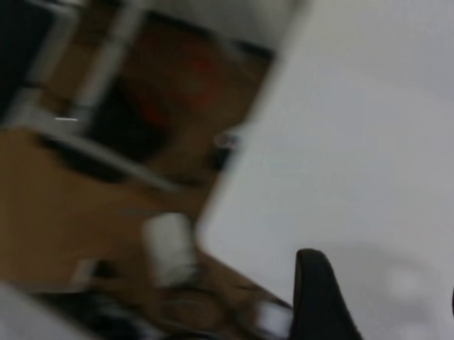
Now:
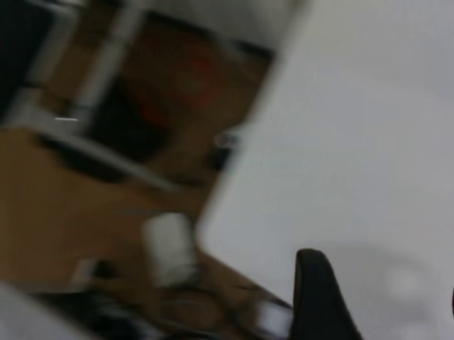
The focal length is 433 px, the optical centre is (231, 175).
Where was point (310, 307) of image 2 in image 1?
on the gripper
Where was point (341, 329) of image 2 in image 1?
on the gripper
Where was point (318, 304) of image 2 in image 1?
on the gripper
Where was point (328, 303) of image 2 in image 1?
on the gripper
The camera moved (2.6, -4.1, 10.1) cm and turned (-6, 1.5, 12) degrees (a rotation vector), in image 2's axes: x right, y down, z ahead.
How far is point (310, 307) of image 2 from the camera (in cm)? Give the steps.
In image 1: it moves with the camera, so can't triangulate
Depth ≈ 9.1 cm
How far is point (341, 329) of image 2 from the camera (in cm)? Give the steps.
In image 1: it moves with the camera, so can't triangulate
Depth ≈ 8.3 cm
